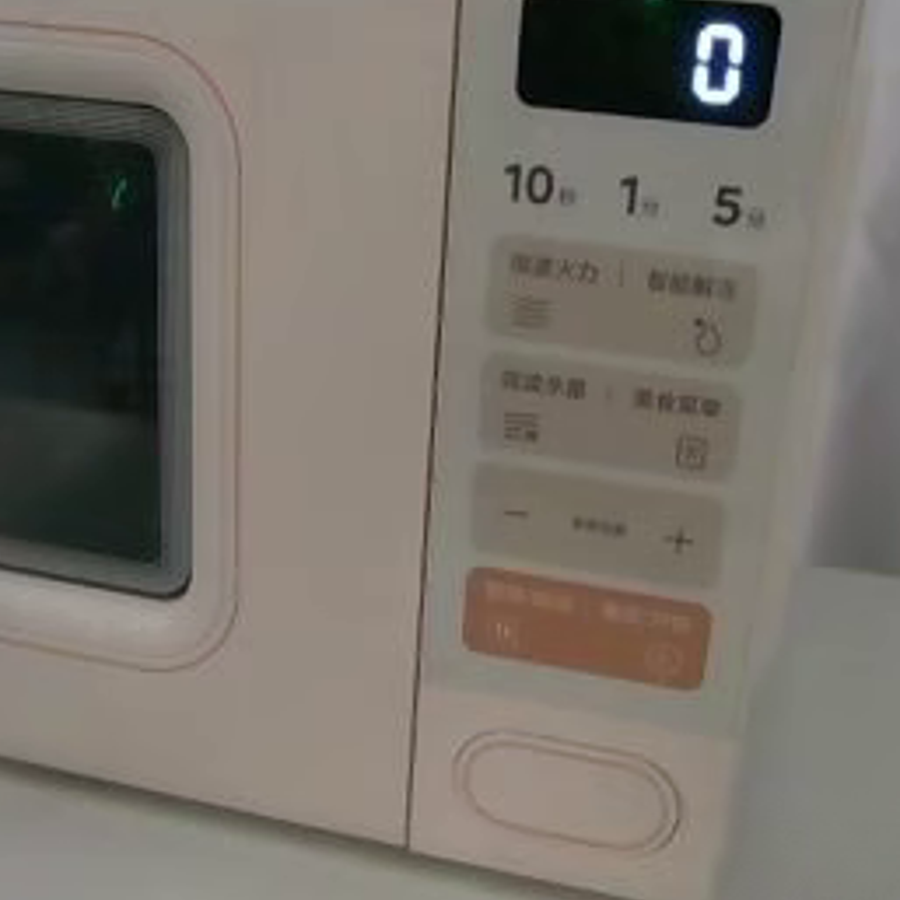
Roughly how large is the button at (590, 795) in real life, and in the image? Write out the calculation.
Physical span ~ 5.6 cm
Edge pixels: (457, 774), (678, 810)
Span in pixels = sqrt((678 - 457)**2 + (810 - 774)**2) = 224 px
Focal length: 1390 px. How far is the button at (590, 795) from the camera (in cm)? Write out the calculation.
Distance from the camera = focal length * physical span / span in pixels = 1390 * 5.6 / 224 = 34.7 cm
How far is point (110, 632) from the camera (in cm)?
36.6
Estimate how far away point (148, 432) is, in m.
0.347
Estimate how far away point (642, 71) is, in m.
0.280
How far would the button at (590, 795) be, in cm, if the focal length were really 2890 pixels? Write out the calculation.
Distance from the camera = focal length * physical span / span in pixels = 2890 * 5.6 / 224 = 72.2 cm
